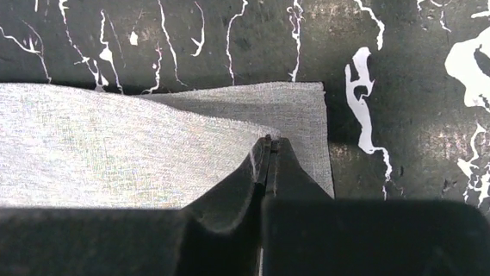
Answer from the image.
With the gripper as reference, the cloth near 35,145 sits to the left.
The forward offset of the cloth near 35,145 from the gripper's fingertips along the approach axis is 0.049 m.
